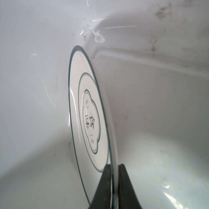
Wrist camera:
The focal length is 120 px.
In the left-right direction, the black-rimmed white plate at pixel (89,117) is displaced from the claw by 0.035 meters to the left.
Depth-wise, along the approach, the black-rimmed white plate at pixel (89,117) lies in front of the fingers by 0.084 meters.
